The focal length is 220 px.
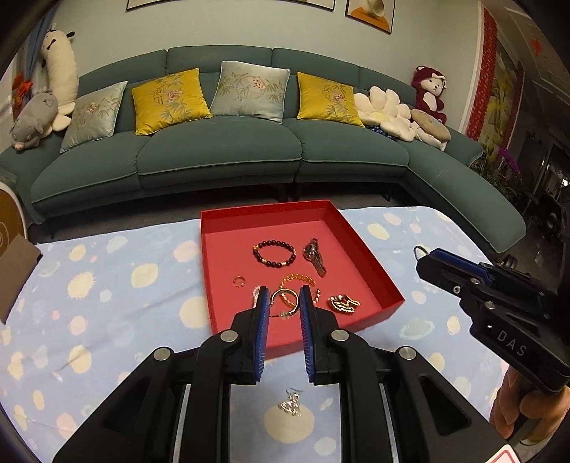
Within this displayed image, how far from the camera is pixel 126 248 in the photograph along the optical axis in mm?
319

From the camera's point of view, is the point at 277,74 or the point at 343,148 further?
the point at 277,74

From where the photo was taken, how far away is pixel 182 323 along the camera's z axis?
24.6 centimetres

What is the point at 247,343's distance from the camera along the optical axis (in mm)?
79

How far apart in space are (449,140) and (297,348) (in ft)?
6.549

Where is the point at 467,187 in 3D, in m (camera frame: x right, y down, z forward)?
(0.904, -0.257, 0.802)

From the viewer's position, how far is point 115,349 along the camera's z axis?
19.3 cm

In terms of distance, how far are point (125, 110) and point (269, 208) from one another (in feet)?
4.047

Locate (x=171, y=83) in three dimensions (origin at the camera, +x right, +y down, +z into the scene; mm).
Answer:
(-628, -851, 863)

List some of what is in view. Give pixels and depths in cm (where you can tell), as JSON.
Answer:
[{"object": "small ring", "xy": [239, 281]}, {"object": "silver hoop", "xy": [420, 248]}, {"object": "teal sofa", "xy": [221, 160], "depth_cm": 79.6}, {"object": "red tray", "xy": [358, 249], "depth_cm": 34.6}, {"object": "dark bead bracelet", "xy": [274, 254]}, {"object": "gold chain bracelet", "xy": [298, 277]}]

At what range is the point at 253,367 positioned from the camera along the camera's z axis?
6.8cm

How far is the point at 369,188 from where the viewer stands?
144.0 centimetres

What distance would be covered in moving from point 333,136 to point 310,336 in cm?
106.7

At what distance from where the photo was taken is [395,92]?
4.706 feet

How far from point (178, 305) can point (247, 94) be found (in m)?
1.147

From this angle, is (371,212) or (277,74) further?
(277,74)

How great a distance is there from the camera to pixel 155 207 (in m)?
1.019

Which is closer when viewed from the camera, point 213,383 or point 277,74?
point 213,383
